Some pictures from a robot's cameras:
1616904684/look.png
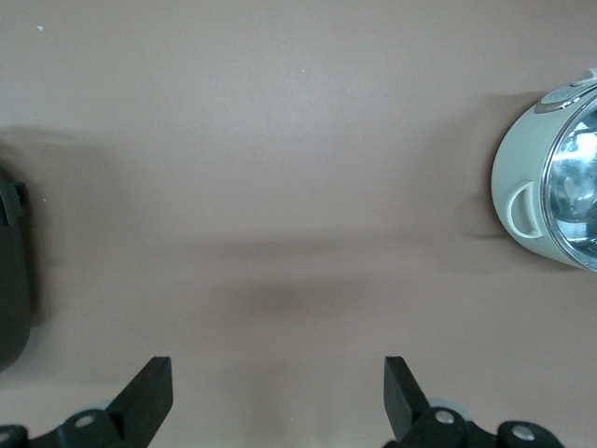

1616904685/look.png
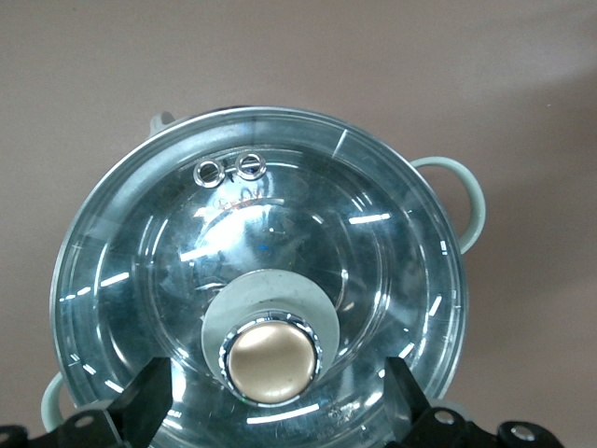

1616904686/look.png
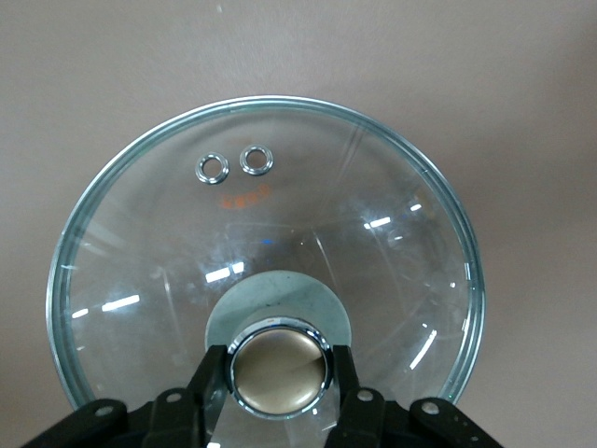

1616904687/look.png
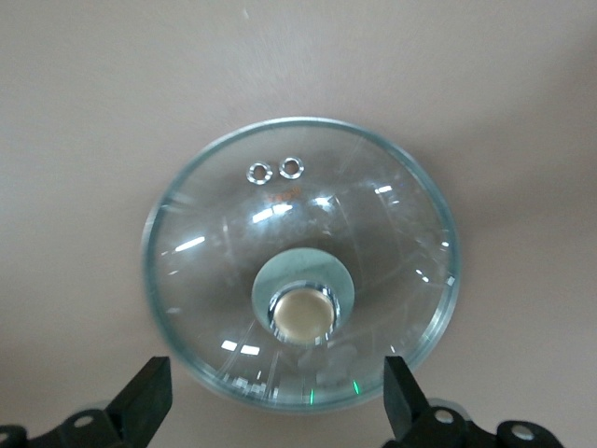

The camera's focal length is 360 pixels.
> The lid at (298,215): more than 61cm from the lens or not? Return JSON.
{"answer": false}
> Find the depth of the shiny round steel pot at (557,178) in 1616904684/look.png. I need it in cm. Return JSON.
{"answer_cm": 45.2}
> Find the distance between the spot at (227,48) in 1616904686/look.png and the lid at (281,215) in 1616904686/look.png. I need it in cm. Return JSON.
{"answer_cm": 10.7}
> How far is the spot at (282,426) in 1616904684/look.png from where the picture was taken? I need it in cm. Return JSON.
{"answer_cm": 62.6}
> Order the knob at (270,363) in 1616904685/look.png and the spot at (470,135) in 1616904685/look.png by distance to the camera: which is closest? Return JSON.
{"answer": "knob at (270,363) in 1616904685/look.png"}
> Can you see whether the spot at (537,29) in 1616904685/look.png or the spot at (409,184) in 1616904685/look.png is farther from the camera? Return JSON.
{"answer": "spot at (537,29) in 1616904685/look.png"}
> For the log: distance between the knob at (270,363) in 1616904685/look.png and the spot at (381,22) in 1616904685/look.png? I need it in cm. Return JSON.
{"answer_cm": 31.7}
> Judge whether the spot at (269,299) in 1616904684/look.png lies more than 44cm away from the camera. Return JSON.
{"answer": true}
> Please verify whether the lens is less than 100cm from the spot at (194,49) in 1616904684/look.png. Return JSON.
{"answer": true}
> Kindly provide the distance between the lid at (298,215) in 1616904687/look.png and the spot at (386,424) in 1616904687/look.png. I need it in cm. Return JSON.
{"answer_cm": 20.3}
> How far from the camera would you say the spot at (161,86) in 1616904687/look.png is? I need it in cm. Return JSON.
{"answer_cm": 23.6}
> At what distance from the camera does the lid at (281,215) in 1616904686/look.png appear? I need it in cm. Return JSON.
{"answer_cm": 23.3}
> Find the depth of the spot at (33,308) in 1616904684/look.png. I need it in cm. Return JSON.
{"answer_cm": 58.4}
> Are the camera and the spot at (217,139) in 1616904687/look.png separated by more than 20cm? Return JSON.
{"answer": true}
